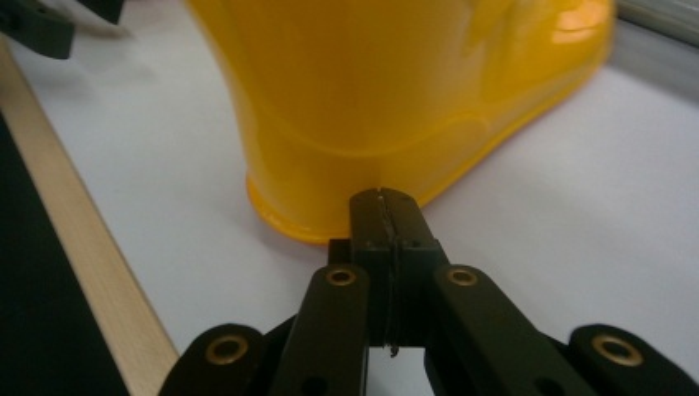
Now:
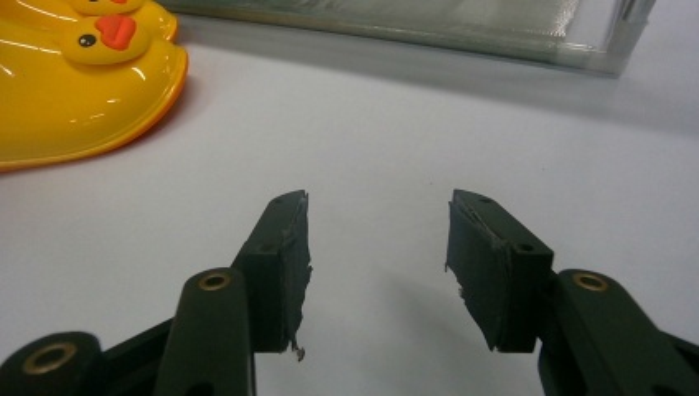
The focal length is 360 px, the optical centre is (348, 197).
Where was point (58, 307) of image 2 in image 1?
[245, 237]
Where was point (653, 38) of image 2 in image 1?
out of view
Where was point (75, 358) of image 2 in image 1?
on the gripper
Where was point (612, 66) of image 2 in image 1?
out of view
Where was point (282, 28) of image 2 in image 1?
out of view
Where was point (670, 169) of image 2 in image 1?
out of view
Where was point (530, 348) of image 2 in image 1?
on the gripper
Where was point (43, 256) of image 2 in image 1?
[227, 174]
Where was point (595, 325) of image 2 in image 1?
on the gripper
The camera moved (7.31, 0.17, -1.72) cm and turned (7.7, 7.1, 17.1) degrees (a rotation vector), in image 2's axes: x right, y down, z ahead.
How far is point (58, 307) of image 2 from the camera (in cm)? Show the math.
Same point in image 1: (245, 237)
Lens distortion: small
Without the rotation = (245, 237) rotated by (-7.7, -7.1, -17.1) degrees = (217, 327)
Disparity in x = 217 − 58 = 159 px
Pixels from centre = 217 − 348 = -131 px
Depth = (focal length × move right − pixels from centre × move ahead) / disparity = (360 × 7.31 − (-131) × (-1.72)) / 159 = (2631.6 − 225.32) / 159 = 2406.28 / 159 = 15.1 cm
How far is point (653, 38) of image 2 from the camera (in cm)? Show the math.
Same point in image 1: out of view, so can't triangulate
Depth ≈ 20.5 cm
